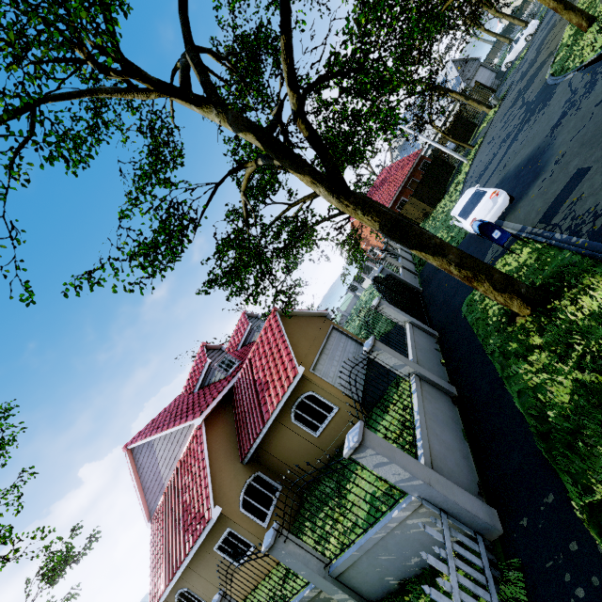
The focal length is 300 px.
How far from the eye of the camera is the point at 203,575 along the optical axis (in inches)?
567

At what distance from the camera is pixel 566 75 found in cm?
1401

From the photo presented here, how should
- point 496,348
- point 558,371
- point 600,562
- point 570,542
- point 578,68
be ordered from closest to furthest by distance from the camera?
point 600,562
point 570,542
point 558,371
point 496,348
point 578,68

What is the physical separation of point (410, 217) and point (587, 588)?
98.3 feet

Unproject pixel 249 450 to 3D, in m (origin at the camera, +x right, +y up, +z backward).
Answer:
(-2.43, -7.07, -14.27)

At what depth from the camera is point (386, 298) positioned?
12039 millimetres

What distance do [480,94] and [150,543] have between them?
1994 inches

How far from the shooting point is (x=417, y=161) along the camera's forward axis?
3603 centimetres

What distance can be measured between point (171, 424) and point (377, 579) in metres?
13.3

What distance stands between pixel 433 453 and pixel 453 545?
1.39 meters

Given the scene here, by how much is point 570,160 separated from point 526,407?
8.28m

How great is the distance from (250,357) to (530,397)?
13.5m

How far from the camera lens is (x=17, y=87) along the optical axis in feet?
18.9

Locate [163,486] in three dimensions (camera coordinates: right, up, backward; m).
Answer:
(-8.30, -11.19, -18.12)

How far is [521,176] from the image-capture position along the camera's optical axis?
12.1 meters

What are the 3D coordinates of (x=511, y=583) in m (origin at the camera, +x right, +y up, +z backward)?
(2.63, -3.54, -3.77)

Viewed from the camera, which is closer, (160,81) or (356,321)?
(160,81)

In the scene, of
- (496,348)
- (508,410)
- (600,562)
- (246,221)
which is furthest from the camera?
(246,221)

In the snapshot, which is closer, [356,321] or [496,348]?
[496,348]

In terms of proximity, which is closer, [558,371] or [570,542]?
[570,542]

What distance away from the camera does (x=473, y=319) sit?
884cm

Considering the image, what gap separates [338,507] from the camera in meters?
9.93

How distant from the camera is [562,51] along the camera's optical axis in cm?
1723
